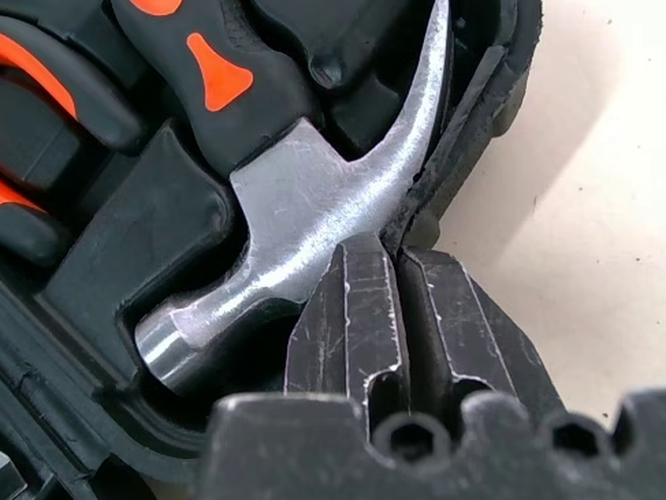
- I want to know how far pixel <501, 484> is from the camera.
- 4.5 cm
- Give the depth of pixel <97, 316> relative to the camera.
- 13.0 cm
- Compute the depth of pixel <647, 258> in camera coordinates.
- 11.7 cm
